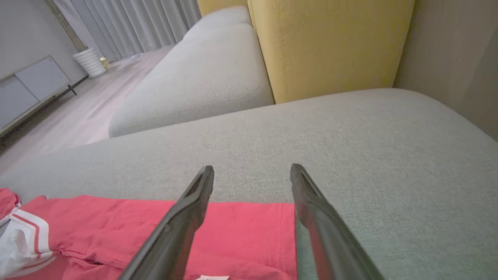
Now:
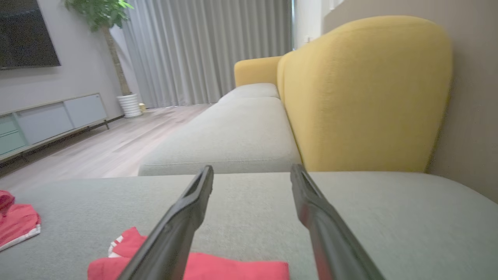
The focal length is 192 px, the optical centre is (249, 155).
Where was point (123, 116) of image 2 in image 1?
[88, 76]
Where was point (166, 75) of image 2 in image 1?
[120, 17]
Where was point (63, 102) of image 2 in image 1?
[15, 75]
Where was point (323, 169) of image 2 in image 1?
[290, 98]
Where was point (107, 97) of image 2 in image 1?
[62, 57]
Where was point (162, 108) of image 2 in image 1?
[127, 59]
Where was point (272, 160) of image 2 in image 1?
[239, 99]
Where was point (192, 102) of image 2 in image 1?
[158, 45]
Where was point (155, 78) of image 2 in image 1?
[108, 23]
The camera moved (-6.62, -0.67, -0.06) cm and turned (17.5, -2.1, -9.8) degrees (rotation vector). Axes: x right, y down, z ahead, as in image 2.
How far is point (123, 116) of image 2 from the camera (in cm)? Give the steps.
Same point in image 1: (88, 76)
Lens distortion: too large to triangulate
Depth: about 333.0 cm
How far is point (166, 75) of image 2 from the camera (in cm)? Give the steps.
Same point in image 1: (120, 17)
Lens distortion: too large to triangulate
Depth: about 366.7 cm
